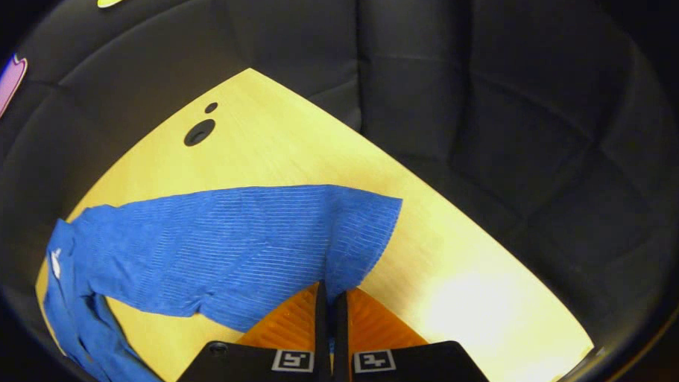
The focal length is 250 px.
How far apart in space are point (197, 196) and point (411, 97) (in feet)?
1.66

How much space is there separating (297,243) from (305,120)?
15.8 centimetres

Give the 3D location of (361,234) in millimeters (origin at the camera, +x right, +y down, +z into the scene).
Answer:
(15, 34, 161)

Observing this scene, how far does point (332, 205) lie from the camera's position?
0.605ft

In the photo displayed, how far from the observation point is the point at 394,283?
0.475ft

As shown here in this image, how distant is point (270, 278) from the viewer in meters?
0.16

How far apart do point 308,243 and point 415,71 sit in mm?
478

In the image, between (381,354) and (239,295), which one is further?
(239,295)

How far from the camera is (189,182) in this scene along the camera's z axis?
23.7 cm

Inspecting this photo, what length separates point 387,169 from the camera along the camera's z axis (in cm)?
19.7

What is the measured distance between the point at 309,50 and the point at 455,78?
1.034 ft

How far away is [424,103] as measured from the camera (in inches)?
19.90

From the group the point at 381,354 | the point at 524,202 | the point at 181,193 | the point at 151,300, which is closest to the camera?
the point at 381,354

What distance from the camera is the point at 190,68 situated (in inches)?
12.14

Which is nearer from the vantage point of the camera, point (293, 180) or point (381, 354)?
point (381, 354)

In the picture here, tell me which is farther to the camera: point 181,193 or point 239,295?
point 181,193

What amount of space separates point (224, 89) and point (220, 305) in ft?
1.27

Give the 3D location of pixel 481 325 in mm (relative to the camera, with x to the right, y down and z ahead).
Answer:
(95, 100, 113)

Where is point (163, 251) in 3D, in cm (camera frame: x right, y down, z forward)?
(-17.8, 7.1, 18.7)

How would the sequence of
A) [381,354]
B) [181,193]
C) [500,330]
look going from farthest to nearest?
[181,193] > [500,330] > [381,354]

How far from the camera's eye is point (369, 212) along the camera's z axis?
170mm

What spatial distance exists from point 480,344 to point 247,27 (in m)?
0.56

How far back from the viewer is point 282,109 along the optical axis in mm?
277
